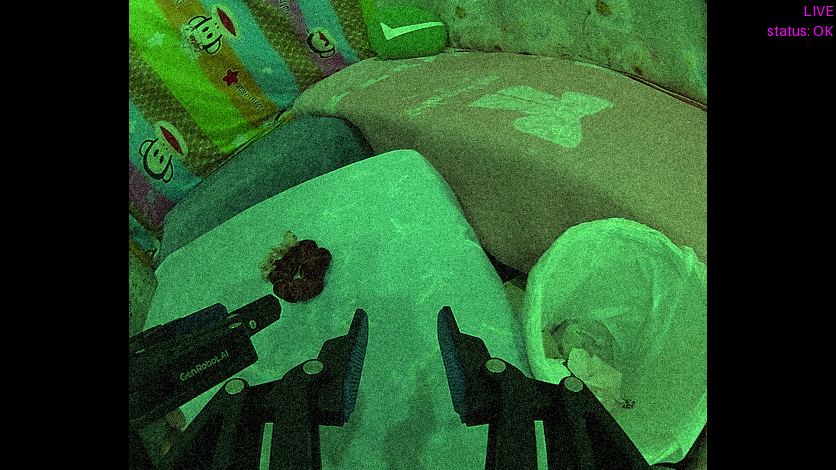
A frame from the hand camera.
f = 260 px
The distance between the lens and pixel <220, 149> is 74 centimeters.
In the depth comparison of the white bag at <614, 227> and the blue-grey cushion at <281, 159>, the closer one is the white bag.
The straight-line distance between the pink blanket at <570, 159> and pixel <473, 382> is 31 centimeters.
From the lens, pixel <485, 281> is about 24 centimeters away.
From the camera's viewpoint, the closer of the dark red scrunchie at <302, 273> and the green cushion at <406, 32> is the dark red scrunchie.
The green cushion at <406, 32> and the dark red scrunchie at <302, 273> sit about 111 centimeters from each other.
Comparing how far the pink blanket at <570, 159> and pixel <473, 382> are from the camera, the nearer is pixel <473, 382>.
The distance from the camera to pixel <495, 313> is 22 centimeters.
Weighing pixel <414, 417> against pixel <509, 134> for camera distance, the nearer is pixel <414, 417>.
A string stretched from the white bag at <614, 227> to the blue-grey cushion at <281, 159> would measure 74 centimeters.
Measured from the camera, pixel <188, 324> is 13 centimeters away.
